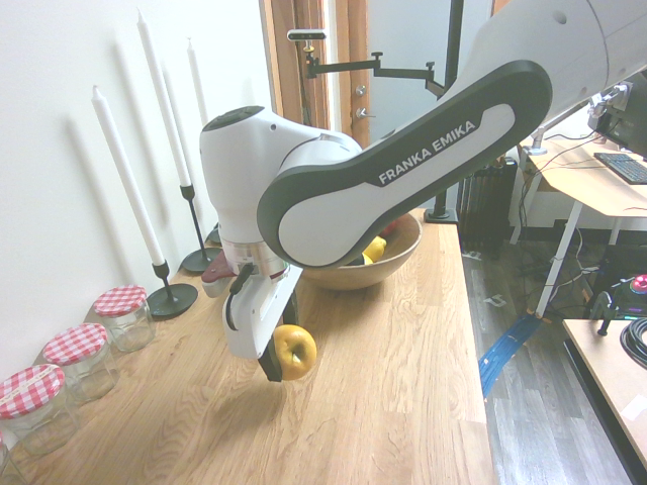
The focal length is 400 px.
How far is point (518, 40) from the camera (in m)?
0.307
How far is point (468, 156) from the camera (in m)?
0.312
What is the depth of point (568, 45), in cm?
30.5
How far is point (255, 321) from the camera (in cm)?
43.6
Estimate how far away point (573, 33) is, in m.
0.304
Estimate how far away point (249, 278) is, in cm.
45.2
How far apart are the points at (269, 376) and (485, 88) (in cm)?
43.9
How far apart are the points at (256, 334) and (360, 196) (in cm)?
21.1
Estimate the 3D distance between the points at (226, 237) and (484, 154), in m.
0.276
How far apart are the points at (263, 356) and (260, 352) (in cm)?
6.8
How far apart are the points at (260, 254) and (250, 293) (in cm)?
4.5
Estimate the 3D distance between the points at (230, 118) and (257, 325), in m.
0.221
